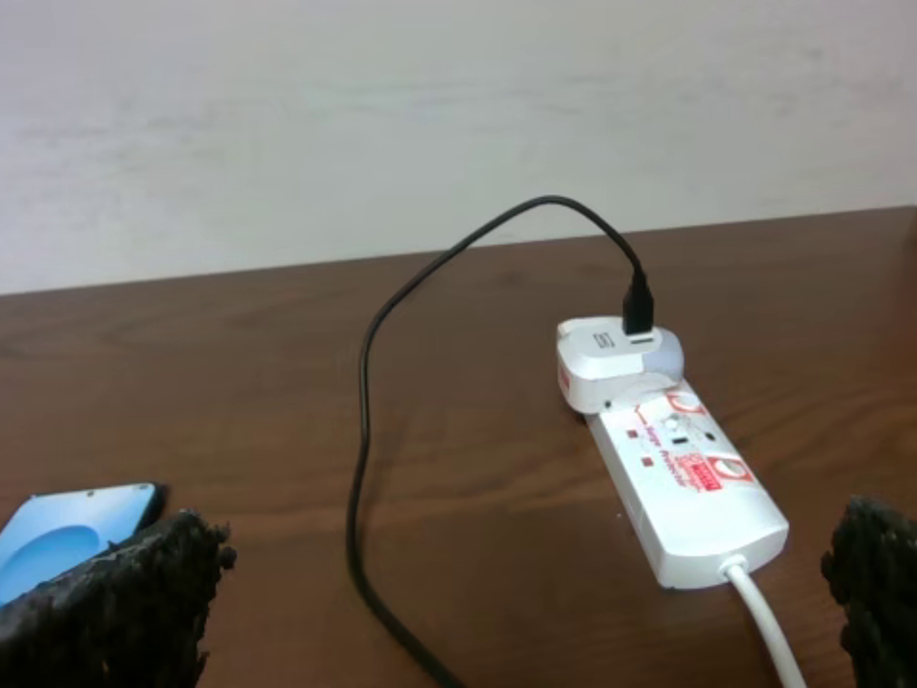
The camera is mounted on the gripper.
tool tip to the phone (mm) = 320
